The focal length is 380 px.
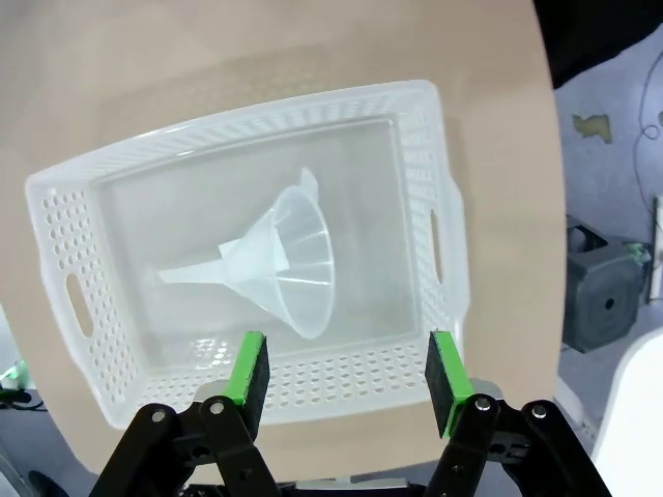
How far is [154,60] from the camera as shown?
0.254 m

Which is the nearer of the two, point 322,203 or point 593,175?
point 322,203

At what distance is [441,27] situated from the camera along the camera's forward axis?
25.6 centimetres

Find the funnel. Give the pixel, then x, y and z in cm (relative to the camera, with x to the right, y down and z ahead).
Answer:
(280, 264), at (-4.3, 0.8, 30.0)

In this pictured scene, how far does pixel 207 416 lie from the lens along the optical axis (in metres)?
0.096

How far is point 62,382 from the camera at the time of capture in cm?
32.3

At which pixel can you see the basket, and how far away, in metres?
[435,207], 0.235 metres

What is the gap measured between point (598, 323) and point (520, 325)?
765mm

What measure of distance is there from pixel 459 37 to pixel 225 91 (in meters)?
0.193

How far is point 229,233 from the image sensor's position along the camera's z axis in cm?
29.2

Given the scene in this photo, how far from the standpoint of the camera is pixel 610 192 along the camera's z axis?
3.988 feet

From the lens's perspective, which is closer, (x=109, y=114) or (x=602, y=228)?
(x=109, y=114)

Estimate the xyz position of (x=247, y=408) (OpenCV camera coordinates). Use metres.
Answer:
(-0.027, 0.048, 0.108)

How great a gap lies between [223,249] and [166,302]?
0.075 metres

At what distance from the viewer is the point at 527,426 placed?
93 mm

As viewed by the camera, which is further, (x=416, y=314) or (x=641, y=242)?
(x=641, y=242)

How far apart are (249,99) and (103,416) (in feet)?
1.187

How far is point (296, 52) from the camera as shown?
0.851ft

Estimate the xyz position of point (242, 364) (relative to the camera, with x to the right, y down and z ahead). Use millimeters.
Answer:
(-32, 39, 126)
